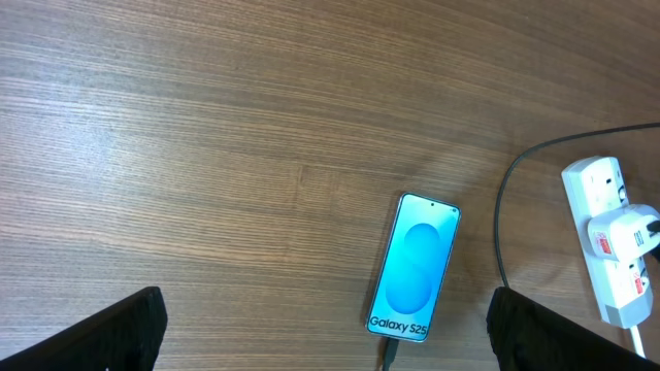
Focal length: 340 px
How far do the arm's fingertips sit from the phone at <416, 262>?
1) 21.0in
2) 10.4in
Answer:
2
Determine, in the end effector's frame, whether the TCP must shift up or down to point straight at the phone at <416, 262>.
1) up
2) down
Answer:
2
